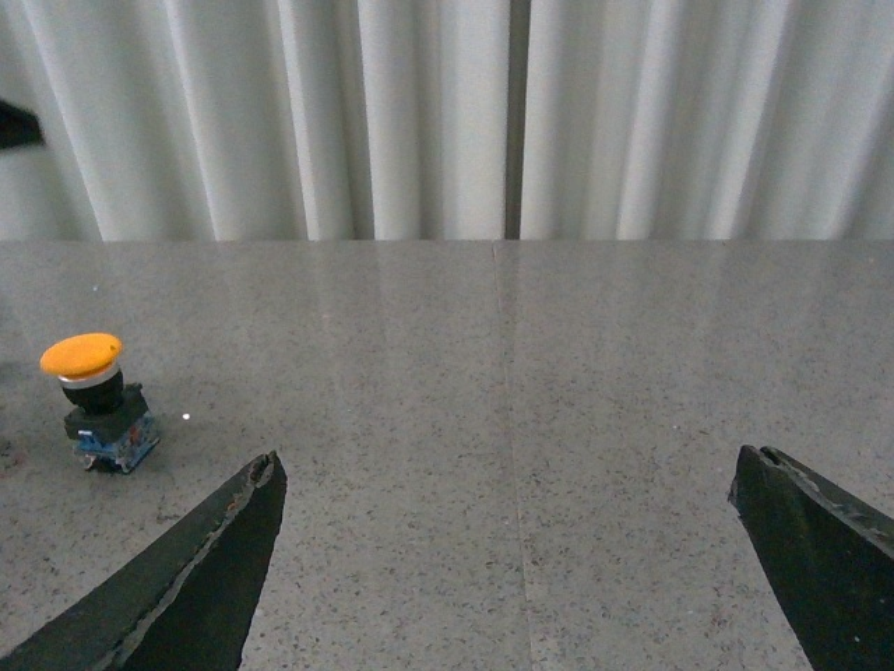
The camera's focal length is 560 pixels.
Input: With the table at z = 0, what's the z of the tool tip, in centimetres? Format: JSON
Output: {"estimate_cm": 16.0}
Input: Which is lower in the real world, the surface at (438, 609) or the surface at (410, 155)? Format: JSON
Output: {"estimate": "surface at (438, 609)"}
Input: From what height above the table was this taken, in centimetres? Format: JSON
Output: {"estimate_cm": 23.0}
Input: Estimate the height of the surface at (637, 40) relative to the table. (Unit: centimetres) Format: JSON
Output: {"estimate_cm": 21.1}
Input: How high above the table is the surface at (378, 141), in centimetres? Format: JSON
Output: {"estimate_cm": 11.0}
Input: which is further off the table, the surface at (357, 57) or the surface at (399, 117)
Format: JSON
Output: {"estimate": "surface at (357, 57)"}
